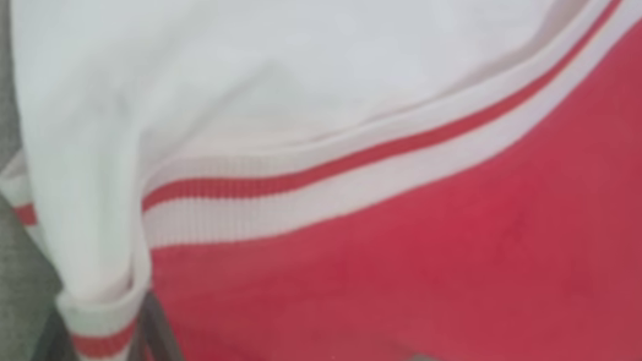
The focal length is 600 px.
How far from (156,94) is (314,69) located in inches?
1.24

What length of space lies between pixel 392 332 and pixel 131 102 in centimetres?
7.0

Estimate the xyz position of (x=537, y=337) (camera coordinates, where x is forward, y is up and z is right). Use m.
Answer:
(0.151, -0.036, 0.048)

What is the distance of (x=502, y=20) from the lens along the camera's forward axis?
0.470 feet

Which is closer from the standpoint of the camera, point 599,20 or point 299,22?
point 299,22

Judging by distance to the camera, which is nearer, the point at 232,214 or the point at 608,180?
the point at 232,214

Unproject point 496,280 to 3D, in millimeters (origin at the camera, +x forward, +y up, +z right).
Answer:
(143, -22, 37)

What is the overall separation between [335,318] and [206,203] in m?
0.035

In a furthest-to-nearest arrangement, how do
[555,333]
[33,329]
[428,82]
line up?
[555,333] > [428,82] > [33,329]

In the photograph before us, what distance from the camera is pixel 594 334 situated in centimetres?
16.0

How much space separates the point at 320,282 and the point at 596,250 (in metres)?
0.076

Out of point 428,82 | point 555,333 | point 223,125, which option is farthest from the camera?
point 555,333

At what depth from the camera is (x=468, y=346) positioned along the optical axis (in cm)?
13.9

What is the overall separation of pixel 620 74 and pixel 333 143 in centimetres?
8.7

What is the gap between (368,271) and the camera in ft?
0.402

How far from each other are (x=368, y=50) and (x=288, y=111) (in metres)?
0.021

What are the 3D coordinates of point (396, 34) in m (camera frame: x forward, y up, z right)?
(0.127, 0.027, 0.013)

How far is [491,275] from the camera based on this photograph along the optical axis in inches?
5.60

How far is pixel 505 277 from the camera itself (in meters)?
0.144

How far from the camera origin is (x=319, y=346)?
115 mm

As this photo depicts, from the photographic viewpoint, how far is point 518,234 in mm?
146

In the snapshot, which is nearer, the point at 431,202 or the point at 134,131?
the point at 134,131

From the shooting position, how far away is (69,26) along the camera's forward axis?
0.090m
